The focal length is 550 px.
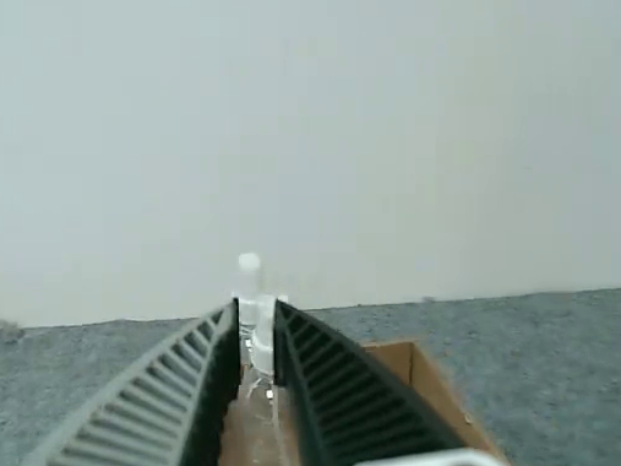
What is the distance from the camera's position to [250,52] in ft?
1.498

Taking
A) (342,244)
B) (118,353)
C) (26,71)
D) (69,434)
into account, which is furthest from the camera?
(342,244)

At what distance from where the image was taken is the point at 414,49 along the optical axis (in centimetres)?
47.5

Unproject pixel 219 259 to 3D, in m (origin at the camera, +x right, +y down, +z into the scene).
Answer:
(-0.087, 0.025, 0.526)

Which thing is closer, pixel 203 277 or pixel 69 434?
pixel 69 434

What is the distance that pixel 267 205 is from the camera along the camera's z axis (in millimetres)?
512

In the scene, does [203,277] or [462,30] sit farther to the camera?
[203,277]

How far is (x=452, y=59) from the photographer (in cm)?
48.3

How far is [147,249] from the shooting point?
51.1 centimetres

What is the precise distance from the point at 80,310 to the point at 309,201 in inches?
9.49

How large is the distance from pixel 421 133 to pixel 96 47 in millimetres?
289

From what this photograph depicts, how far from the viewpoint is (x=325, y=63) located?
1.537 ft

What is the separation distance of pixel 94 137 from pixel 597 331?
0.486 metres

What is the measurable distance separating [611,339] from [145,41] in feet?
1.589

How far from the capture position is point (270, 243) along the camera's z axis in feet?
1.730

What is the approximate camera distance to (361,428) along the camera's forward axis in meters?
0.087

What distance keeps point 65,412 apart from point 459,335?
0.340 meters

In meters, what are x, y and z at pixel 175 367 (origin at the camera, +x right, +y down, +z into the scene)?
(-0.024, 0.024, 0.100)

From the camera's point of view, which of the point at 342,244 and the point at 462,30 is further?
the point at 342,244

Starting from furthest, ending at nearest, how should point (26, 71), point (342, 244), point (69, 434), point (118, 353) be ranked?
point (342, 244) > point (118, 353) > point (26, 71) > point (69, 434)

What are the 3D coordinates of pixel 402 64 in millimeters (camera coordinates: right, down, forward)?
(80, -146, 479)

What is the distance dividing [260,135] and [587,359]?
34.2 cm

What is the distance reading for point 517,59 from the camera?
492 mm
